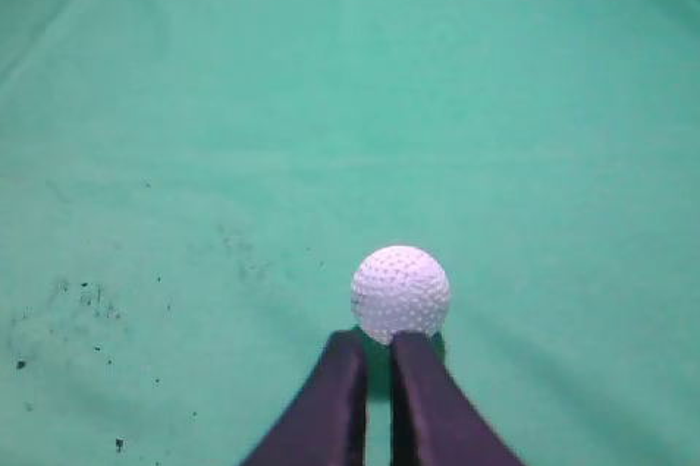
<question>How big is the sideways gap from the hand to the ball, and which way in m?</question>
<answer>right: 0.014</answer>
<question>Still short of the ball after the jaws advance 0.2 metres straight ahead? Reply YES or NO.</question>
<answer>NO</answer>
